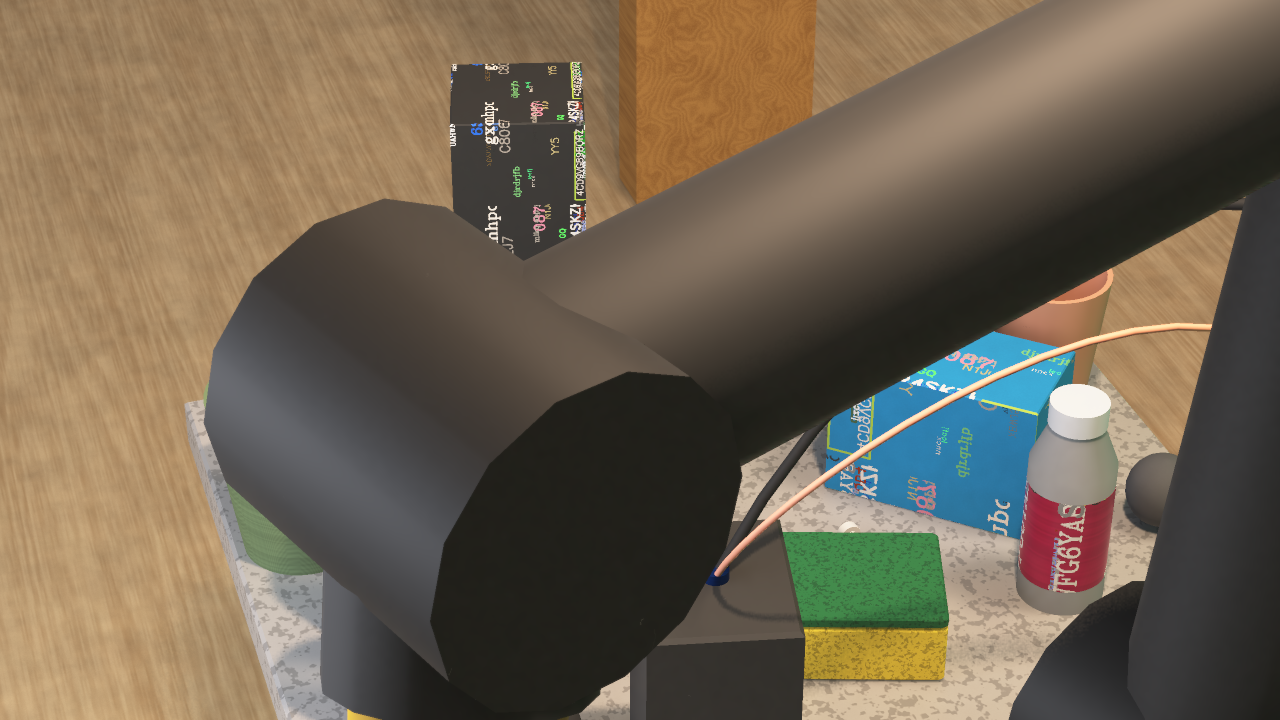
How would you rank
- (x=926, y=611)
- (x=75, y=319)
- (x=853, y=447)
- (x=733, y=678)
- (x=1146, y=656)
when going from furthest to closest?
(x=75, y=319) > (x=853, y=447) > (x=926, y=611) > (x=733, y=678) > (x=1146, y=656)

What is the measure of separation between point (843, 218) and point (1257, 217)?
0.648 ft

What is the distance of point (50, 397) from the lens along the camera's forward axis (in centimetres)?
268.3

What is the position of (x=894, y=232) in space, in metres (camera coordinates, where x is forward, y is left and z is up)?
(0.760, -0.072, 0.036)

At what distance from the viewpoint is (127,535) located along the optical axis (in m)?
2.494

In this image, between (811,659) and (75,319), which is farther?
(75,319)

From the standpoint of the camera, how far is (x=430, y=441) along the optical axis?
2.311 feet

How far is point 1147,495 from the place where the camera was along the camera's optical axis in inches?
55.81

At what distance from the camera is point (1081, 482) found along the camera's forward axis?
133.1 cm

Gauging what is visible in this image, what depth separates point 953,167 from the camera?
2.513ft

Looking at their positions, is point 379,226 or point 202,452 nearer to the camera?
point 379,226

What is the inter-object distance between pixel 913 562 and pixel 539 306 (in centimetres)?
64.6

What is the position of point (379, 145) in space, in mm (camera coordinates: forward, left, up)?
(3113, 302, 248)

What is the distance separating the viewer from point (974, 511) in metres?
1.432

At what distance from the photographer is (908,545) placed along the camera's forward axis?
136.0 cm

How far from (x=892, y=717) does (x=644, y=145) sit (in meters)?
1.700

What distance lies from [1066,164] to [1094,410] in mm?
564
